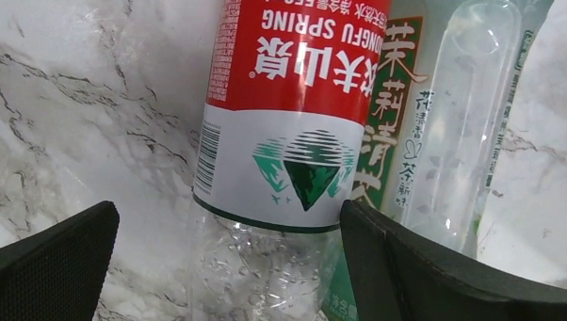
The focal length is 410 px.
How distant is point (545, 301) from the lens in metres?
0.059

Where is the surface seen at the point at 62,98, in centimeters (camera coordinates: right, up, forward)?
(-9.6, 2.7, 16.8)

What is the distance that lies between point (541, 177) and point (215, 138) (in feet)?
0.668

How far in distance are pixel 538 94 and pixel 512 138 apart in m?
0.028

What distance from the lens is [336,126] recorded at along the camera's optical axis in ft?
0.456

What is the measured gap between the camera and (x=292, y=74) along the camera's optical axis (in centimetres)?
13.2

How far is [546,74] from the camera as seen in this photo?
23.6cm

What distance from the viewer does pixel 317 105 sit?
134 millimetres

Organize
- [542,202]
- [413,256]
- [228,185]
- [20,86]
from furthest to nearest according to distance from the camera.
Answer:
[542,202] → [20,86] → [228,185] → [413,256]

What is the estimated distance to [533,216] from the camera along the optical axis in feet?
0.831

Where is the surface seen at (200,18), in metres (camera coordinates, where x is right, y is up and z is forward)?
(-0.037, 0.063, 0.178)

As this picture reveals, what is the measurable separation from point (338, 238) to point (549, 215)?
0.166 meters

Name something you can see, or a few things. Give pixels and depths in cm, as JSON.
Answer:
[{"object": "red-labelled bottle", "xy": [287, 88], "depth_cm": 13.2}, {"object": "green-labelled bottle", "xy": [458, 97], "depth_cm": 15.3}]

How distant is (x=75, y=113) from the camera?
0.561 feet

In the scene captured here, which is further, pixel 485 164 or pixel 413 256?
pixel 485 164

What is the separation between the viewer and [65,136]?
17.2cm

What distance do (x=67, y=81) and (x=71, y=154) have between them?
32 millimetres

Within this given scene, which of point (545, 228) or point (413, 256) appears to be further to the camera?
point (545, 228)
